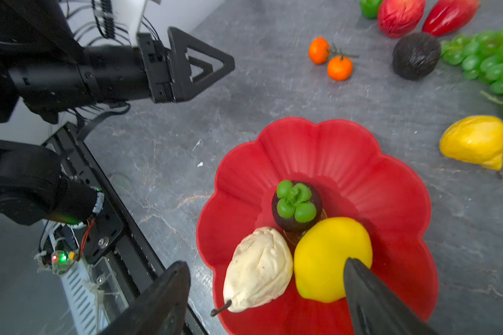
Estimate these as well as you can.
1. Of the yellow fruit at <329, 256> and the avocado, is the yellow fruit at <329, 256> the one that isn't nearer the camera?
no
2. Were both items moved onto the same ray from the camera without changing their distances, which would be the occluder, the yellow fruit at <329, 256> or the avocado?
the yellow fruit
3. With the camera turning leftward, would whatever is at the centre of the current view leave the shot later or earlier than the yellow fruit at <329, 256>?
later
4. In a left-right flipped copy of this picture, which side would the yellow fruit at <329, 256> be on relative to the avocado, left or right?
right
